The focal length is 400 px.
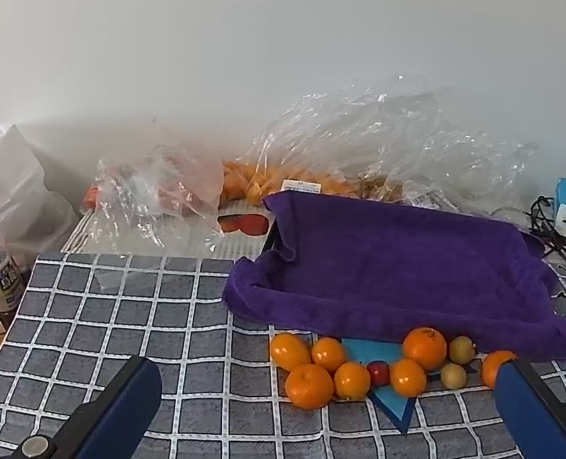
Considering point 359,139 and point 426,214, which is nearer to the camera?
point 426,214

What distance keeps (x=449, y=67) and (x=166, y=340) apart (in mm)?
560

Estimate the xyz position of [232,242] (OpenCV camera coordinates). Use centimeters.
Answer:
(-6.5, 1.6, 51.3)

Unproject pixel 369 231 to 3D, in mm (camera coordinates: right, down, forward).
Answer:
(115, 2, 526)

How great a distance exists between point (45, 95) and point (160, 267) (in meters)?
0.42

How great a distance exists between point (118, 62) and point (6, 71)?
0.787 feet

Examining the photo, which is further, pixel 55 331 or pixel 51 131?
pixel 51 131

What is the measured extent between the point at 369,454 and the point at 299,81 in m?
0.51

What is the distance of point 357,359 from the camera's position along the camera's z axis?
0.36 m

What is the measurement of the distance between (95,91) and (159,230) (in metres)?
0.31

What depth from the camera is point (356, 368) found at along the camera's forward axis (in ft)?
1.05

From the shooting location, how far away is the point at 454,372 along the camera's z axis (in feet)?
1.06

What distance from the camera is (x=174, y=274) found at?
0.44m

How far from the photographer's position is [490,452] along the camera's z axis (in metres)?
0.26

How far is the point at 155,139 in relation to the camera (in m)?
0.64

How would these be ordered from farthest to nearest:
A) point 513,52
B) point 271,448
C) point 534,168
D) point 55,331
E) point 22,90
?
point 534,168, point 22,90, point 513,52, point 55,331, point 271,448

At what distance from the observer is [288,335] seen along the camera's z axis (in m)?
0.35

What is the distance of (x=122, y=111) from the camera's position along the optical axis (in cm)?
61.0

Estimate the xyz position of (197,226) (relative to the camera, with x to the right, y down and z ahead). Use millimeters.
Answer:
(-104, -4, 478)

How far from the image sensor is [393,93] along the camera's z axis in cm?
58.5

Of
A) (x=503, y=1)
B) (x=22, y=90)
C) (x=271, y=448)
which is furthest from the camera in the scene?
(x=22, y=90)

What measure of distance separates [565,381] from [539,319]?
0.257 ft
